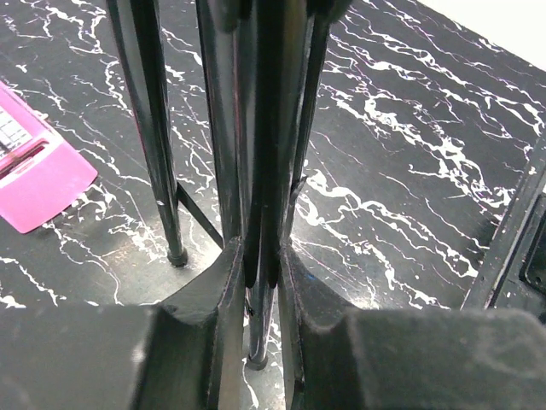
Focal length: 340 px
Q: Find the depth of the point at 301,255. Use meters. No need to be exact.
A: 0.35
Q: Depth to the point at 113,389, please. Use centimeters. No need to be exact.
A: 3
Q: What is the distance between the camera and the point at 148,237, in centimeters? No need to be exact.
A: 34
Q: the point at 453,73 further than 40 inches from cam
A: Nope
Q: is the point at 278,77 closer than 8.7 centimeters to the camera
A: Yep
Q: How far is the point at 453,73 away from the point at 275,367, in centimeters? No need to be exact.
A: 47
